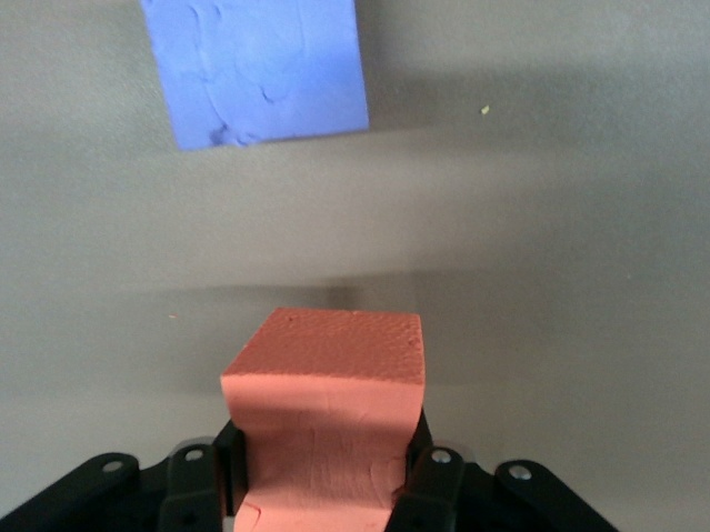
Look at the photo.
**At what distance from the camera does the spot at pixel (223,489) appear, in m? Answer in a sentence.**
The camera is separated from the spot at pixel (223,489) by 0.114 m.

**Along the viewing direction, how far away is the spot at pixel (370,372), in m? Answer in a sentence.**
From the viewpoint of this photo, the spot at pixel (370,372) is 0.125 m away.

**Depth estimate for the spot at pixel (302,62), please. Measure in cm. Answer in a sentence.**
The spot at pixel (302,62) is at a depth of 12.6 cm.

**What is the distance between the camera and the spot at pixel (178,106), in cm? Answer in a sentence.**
The spot at pixel (178,106) is at a depth of 13.0 cm.

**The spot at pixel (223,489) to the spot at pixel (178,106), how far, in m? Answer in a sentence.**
The vector from the spot at pixel (223,489) to the spot at pixel (178,106) has a length of 0.111 m.

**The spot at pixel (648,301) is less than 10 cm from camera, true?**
No

